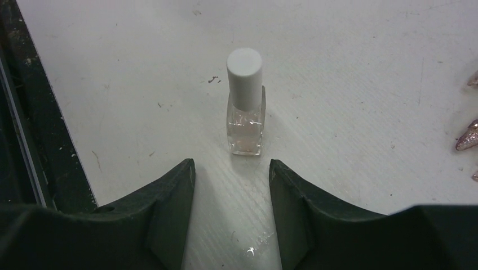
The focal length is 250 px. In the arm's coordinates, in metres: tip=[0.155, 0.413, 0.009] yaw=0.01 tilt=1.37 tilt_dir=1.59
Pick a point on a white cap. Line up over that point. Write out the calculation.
White cap: pixel (244, 60)
Where the gripper would land: (232, 167)
Error right in the image ≈ 0.009 m
Error up in the image ≈ 0.021 m
Image right, in the arm's axes = (cos(yaw), sin(yaw)) = (cos(0.01), sin(0.01)) = (1.000, 0.010)
Image up, in the arm's axes = (-sin(yaw), cos(yaw)) = (-0.010, 1.000)
Move = error right * image right + error up * image up = 0.009 * (1.000, 0.010) + 0.021 * (-0.010, 1.000) = (0.009, 0.021) m
New position = tip + move = (0.155, 0.413) + (0.009, 0.021) = (0.164, 0.434) m
Length of the move = sqrt(0.009^2 + 0.021^2) = 0.023 m
Lined up to begin with (within 0.02 m)? 0.023 >= 0.02, so no
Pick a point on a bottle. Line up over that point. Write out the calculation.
Bottle: pixel (246, 104)
Where the gripper would land: (232, 167)
Error right in the image ≈ 0.010 m
Error up in the image ≈ 0.013 m
Image right, in the arm's axes = (cos(yaw), sin(yaw)) = (cos(0.01), sin(0.01)) = (1.000, 0.010)
Image up, in the arm's axes = (-sin(yaw), cos(yaw)) = (-0.010, 1.000)
Move = error right * image right + error up * image up = 0.010 * (1.000, 0.010) + 0.013 * (-0.010, 1.000) = (0.010, 0.013) m
New position = tip + move = (0.155, 0.413) + (0.010, 0.013) = (0.165, 0.426) m
Length of the move = sqrt(0.010^2 + 0.013^2) = 0.016 m
Lined up to begin with (within 0.02 m)? 0.016 < 0.02, so yes
